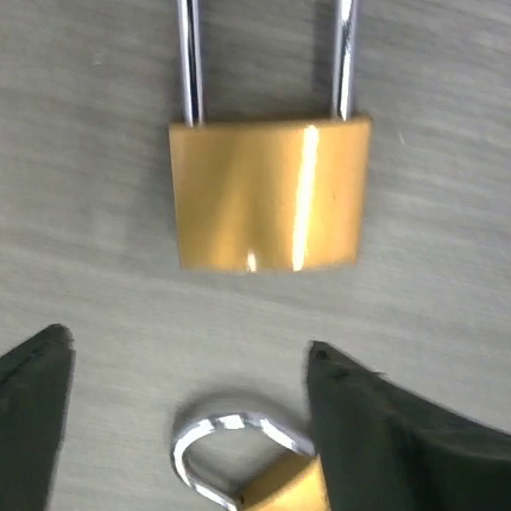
Q: To swap the places of the padlock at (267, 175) and the shackle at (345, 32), which way in the image must the padlock move, left or right?
A: right
Q: For an arm entering from the left edge of the camera's view, which of the padlock or the shackle is first in line?
A: the padlock
